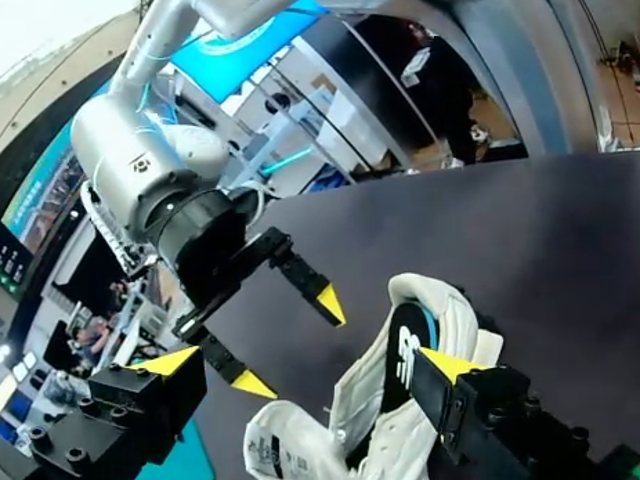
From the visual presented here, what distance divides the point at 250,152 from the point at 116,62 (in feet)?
16.257

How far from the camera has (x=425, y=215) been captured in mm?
432

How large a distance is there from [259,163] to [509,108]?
187.0 centimetres

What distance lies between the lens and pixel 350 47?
1.617 metres

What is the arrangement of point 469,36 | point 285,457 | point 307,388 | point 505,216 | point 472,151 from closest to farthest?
point 285,457
point 505,216
point 307,388
point 469,36
point 472,151

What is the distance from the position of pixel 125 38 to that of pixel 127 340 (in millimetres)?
5743

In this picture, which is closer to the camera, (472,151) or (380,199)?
(380,199)

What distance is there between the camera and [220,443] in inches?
15.50

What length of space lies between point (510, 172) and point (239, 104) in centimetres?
439.2

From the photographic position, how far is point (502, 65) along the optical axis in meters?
0.465

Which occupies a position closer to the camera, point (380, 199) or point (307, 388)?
point (307, 388)

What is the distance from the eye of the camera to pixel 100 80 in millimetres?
3980

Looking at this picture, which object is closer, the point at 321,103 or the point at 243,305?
the point at 243,305

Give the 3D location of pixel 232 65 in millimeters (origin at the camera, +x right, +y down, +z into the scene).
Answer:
(-413, -844, 1188)

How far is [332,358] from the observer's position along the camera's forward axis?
1.231 feet

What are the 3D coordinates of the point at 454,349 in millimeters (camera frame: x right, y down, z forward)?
(99, 80, 188)

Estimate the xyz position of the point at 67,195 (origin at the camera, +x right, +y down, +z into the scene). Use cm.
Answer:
(-506.8, -91.0, 419.5)

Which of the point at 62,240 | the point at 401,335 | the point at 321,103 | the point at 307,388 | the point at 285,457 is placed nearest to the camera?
the point at 285,457

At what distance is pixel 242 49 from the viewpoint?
1169 mm

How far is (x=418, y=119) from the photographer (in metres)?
1.994

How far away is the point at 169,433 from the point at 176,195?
216 millimetres

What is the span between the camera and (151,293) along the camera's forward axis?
130.26 inches

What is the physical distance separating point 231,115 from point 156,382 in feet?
15.804
